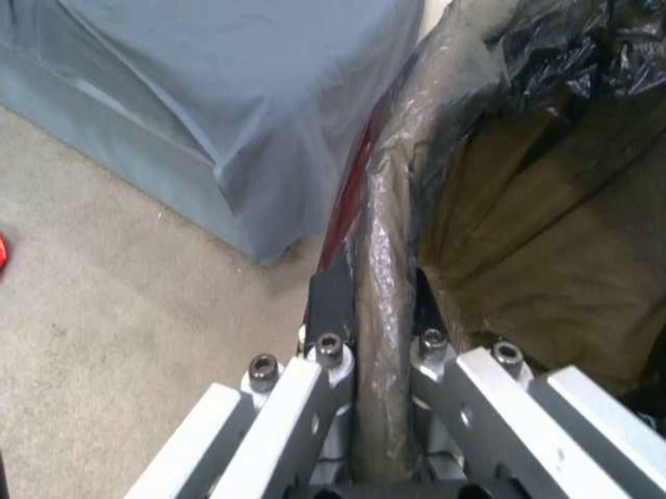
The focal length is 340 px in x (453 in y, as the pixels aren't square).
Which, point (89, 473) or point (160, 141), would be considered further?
point (160, 141)

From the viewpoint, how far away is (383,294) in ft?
0.344

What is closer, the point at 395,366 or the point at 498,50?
the point at 395,366

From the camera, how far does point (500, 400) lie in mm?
77

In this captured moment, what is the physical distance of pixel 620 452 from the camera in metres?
0.069

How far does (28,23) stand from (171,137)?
28.3cm

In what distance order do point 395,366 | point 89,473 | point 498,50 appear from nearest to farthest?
point 395,366, point 498,50, point 89,473

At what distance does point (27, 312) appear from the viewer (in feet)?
1.730

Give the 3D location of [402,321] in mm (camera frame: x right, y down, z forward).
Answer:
(21, 15, 102)

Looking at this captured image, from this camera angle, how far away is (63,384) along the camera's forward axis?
477mm

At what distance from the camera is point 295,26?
52.2 centimetres

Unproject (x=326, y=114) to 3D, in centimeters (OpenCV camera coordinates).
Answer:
(-0.7, -14.8, 48.3)

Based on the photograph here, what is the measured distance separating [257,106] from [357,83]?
0.714 feet

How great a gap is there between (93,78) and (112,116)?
95 millimetres

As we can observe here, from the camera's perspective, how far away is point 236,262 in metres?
0.638

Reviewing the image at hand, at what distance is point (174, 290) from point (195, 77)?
29.2 cm

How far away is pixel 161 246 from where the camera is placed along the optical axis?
2.085 ft

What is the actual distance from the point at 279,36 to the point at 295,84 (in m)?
0.104

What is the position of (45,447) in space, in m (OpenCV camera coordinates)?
(-0.367, 0.186, 0.432)

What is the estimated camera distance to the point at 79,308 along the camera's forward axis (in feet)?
1.782

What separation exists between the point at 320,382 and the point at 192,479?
0.035m

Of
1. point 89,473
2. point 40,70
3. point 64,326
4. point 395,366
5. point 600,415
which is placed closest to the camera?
point 600,415

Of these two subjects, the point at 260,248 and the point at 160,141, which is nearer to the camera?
the point at 260,248
